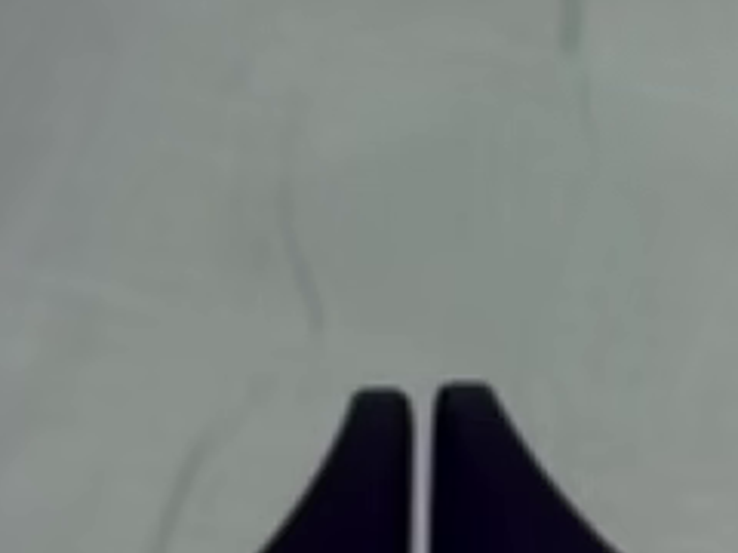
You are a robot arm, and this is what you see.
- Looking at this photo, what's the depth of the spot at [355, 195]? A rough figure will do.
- 40 centimetres
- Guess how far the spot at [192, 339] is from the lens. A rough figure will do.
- 35 centimetres
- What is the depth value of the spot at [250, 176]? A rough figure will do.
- 40 centimetres
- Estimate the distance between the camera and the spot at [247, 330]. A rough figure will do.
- 36 centimetres
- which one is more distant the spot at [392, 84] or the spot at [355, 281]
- the spot at [392, 84]
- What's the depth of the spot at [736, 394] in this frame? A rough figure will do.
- 37 centimetres
